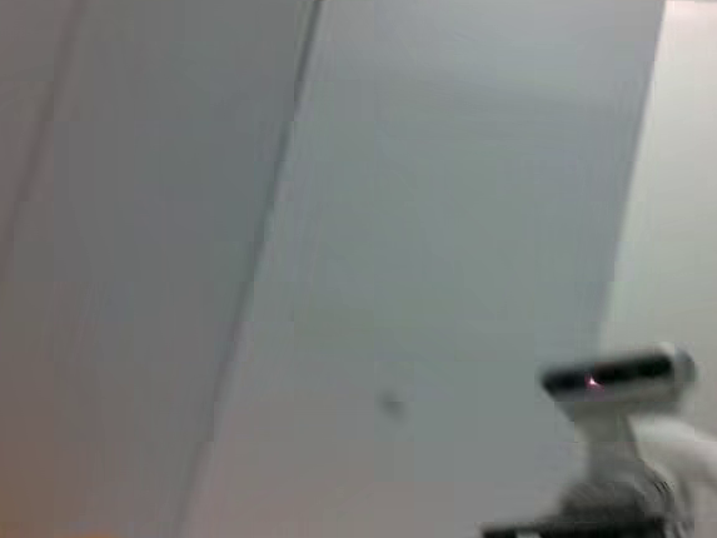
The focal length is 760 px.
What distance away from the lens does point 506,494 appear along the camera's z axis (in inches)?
32.80

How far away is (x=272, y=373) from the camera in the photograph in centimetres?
93.9

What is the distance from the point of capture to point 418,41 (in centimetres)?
97.7

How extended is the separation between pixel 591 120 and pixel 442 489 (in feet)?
1.531

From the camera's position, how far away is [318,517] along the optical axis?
87.3cm

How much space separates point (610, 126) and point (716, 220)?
360 millimetres

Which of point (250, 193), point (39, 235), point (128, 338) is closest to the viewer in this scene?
point (39, 235)

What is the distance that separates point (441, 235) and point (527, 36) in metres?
0.275

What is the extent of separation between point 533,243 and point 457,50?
0.272 m

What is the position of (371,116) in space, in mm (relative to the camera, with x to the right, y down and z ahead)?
(16, -195, 975)

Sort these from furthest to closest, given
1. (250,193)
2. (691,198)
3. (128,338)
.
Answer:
(691,198) > (250,193) > (128,338)

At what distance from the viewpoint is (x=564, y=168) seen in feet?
2.978

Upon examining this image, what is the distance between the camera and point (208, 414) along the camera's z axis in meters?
0.896

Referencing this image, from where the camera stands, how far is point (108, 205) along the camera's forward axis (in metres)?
0.642

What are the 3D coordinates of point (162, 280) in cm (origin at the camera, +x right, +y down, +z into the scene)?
(-18.9, 1.1, 73.9)

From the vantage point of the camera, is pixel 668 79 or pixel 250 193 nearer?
pixel 250 193

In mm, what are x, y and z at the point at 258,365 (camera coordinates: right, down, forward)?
(-124, 120, 945)

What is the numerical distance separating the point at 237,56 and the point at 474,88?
1.025ft

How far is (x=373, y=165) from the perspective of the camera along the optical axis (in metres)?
0.964

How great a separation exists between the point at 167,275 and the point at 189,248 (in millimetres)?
42

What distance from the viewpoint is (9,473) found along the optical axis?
59.5 centimetres

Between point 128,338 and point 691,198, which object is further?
point 691,198
